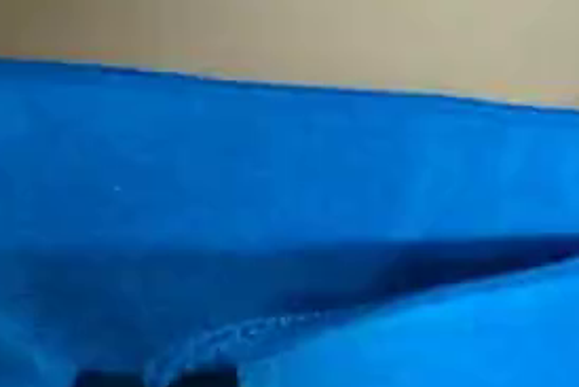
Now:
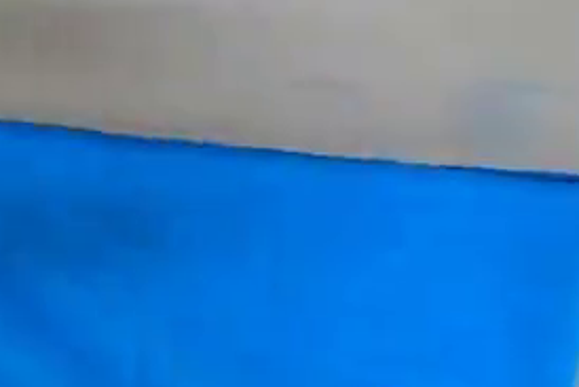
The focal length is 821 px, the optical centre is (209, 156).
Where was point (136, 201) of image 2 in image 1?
[357, 182]
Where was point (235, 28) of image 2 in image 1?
out of view
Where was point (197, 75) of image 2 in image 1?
out of view
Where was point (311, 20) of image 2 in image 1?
out of view
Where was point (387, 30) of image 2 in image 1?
out of view
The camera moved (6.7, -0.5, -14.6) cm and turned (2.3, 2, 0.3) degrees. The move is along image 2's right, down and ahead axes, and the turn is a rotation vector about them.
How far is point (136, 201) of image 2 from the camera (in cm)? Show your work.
In image 1: (357, 182)
Lens distortion: small
With the camera's turn undone = (357, 182) rotated by (-2.3, -2, -0.3) degrees = (328, 214)
Disparity in x = 328 - 136 = 192 px
Pixels from centre = 328 - 209 = 119 px
Depth = (focal length * move right - pixels from centre * move ahead) / disparity = (821 * 6.7 - 119 * (-14.6)) / 192 = (5500.7 - (-1737.4)) / 192 = 7238.1 / 192 = 37.7 cm
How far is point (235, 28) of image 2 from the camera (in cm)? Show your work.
In image 1: out of view, so can't triangulate
Depth by eye ~ 36.6 cm
